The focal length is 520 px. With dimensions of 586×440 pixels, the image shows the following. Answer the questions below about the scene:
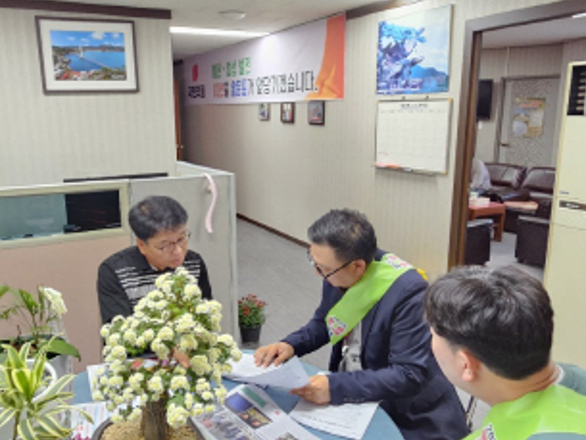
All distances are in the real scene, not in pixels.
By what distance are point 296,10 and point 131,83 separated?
1693 mm

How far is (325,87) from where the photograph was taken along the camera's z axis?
549 centimetres

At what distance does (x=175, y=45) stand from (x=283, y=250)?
11.6 ft

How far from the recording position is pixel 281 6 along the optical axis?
15.7ft

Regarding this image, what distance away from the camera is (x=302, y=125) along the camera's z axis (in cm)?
599

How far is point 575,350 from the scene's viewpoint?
2.97 m

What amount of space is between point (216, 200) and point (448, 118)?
2115 mm

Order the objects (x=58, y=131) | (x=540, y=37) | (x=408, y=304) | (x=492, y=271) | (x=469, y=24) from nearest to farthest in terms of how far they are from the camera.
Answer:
(x=492, y=271), (x=408, y=304), (x=469, y=24), (x=58, y=131), (x=540, y=37)

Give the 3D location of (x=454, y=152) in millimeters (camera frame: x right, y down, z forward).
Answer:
(1217, -507, 4108)

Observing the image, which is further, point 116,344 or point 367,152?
point 367,152

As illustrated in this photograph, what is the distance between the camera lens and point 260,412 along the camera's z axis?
1.37m

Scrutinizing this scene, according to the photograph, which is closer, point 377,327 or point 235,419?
point 235,419

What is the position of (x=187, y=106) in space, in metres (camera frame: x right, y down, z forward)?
(-1.98, -2.08, 9.63)

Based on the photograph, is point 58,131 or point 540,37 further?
point 540,37

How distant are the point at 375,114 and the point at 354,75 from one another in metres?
0.49

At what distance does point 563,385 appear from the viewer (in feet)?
3.83

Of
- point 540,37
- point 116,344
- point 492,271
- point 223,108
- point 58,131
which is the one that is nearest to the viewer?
point 116,344

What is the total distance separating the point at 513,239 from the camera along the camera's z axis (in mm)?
6558

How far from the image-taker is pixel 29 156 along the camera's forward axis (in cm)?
454

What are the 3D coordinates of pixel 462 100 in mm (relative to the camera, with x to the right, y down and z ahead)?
(1241, -879, 4013)

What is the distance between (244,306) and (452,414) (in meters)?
1.90

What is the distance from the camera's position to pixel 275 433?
126 cm

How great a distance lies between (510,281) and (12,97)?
4536mm
